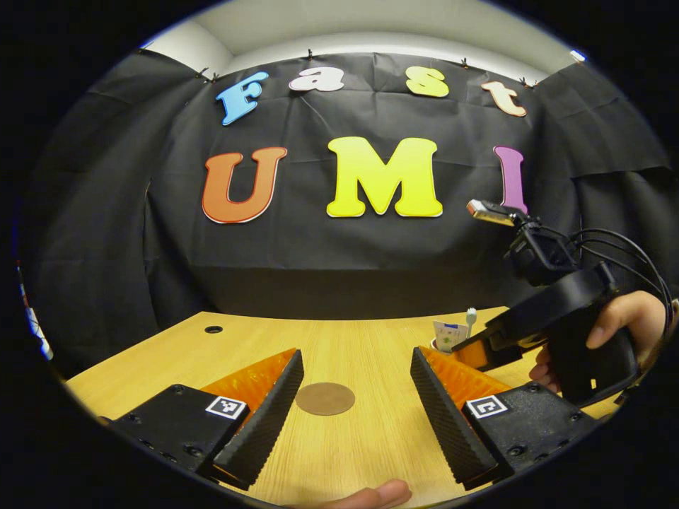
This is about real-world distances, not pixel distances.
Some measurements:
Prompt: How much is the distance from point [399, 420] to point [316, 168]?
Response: ~0.702 m

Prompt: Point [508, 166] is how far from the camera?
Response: ~0.571 m

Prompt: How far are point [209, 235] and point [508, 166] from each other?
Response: ~1.029 m

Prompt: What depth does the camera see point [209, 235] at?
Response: ~0.616 m

